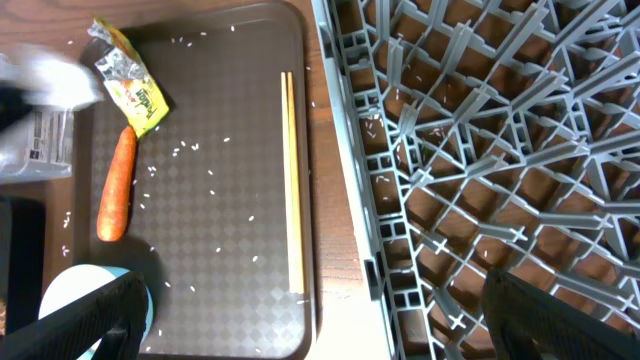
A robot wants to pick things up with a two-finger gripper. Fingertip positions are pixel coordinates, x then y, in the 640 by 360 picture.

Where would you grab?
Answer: [[113, 116], [170, 81]]

